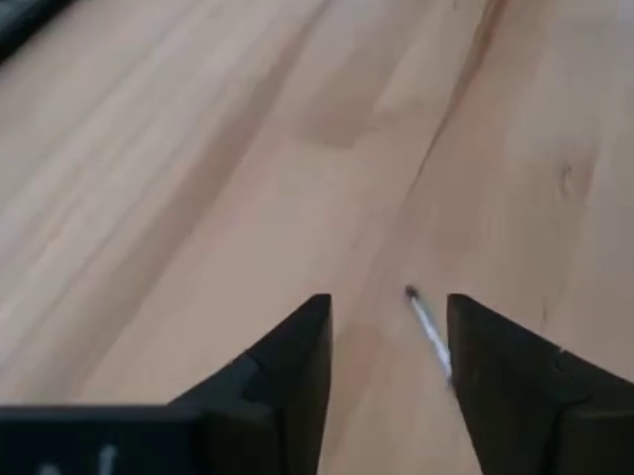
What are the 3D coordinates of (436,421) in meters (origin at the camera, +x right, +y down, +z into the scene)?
(0.052, 0.081, 0.197)

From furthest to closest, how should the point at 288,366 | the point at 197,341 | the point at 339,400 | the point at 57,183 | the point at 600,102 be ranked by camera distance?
the point at 57,183 → the point at 600,102 → the point at 197,341 → the point at 339,400 → the point at 288,366

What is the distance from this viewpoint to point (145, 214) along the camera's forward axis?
0.295m

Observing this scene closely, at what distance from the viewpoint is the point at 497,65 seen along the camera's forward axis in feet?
0.995

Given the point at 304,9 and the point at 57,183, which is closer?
the point at 57,183

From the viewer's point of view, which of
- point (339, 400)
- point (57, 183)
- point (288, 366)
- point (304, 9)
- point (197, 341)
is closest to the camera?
point (288, 366)

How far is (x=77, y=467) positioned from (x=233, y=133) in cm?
29.7

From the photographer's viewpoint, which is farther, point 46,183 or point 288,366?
point 46,183

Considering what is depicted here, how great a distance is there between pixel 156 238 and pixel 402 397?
17.1cm

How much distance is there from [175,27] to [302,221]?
24.4cm

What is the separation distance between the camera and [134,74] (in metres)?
0.377

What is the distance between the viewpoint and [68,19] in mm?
442

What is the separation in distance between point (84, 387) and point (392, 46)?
293 mm

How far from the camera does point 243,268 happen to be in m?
0.259

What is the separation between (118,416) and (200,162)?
0.941ft

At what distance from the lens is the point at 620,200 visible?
9.17 inches

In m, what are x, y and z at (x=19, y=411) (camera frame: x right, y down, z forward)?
(-0.024, 0.014, 0.039)

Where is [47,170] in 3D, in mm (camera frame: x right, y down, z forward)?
(-188, -47, 335)

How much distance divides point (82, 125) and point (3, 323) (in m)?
0.157

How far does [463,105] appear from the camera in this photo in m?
0.290

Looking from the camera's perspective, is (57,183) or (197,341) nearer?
(197,341)

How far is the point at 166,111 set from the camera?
345 millimetres

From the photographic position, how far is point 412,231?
24.9 cm
